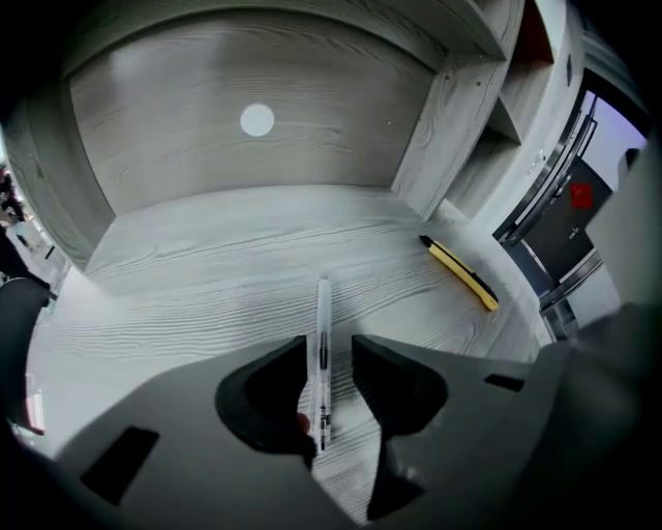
[request] Where along the depth axis is the knife at pixel (x=459, y=271), counting from the camera? Report lengths in cm. Roughly is fine. Reply in plain English.
[reply] Looks like 19 cm.
[request] Where along the depth axis is the grey wooden table at pixel (x=197, y=280), counting from the camera? Report lengths in cm. Roughly is fine. Reply in plain English.
[reply] Looks like 14 cm.
[request] Where along the depth axis is point (x=421, y=214), counting from the camera? Report lengths in cm. Roughly is fine. Reply in plain English.
[reply] Looks like 29 cm.
[request] Where along the depth axis is point (x=199, y=229), counting from the camera? Report lengths in cm. Roughly is fine. Reply in plain English.
[reply] Looks like 18 cm.
[request] Where along the depth axis is point (x=279, y=177), counting from the camera? Report lengths in cm. Roughly is fine. Reply in plain English.
[reply] Looks like 26 cm.
[request] Where along the depth axis is point (x=258, y=126), counting from the camera? Report lengths in cm. Roughly is fine. Reply in plain English.
[reply] Looks like 18 cm.
[request] Is point (x=452, y=159) at less than 40 cm from the camera?
[reply] yes
